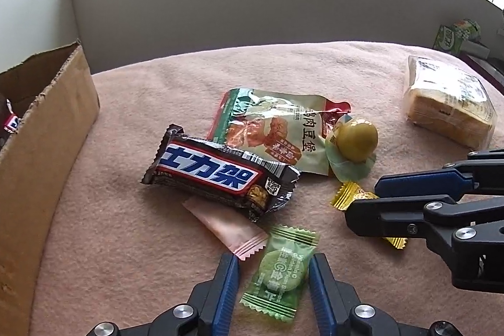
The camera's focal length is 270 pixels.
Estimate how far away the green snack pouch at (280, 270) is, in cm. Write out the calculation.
Real size ≈ 2.1 cm
Opposite edges: (260, 263), (303, 278)
Apparent size = sqrt((303 - 260)^2 + (278 - 263)^2) = 46 px
Distance = focal length * real size / apparent size = 270 * 2.1 / 46 = 12.3 cm
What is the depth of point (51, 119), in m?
0.113
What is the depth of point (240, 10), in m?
0.558
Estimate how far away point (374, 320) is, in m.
0.072
